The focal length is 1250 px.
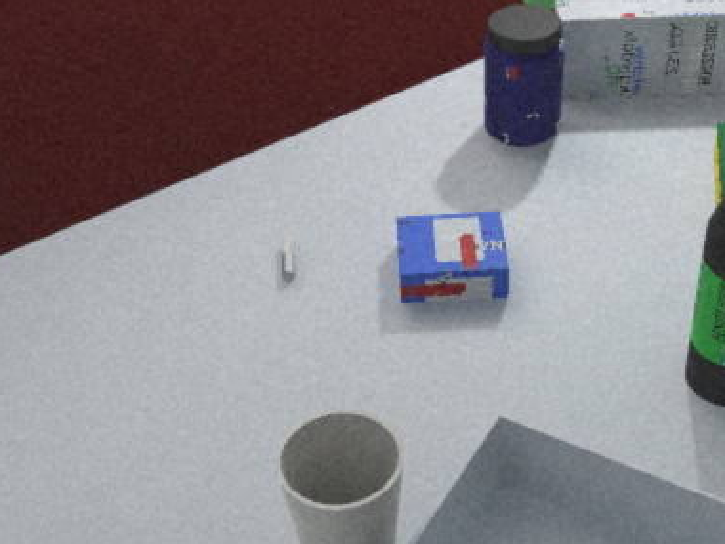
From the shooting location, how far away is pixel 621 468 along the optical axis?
763 millimetres

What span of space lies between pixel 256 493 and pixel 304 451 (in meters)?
0.11

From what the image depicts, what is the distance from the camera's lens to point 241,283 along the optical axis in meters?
1.01

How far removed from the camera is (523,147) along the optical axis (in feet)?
3.69

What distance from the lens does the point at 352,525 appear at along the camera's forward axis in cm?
71.2

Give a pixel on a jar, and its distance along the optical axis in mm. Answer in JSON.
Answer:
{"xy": [523, 75], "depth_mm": 1068}

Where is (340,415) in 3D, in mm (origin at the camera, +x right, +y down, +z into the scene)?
(-13, 85, 753)

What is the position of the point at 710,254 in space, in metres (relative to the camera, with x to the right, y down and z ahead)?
(0.228, -0.011, 0.810)

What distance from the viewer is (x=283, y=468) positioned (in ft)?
2.40

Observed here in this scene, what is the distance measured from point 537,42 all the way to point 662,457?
384 millimetres

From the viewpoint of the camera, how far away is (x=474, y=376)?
3.003 feet

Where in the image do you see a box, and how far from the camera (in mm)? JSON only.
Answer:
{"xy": [662, 44], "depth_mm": 1134}

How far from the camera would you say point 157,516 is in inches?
33.06

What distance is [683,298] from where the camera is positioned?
963mm
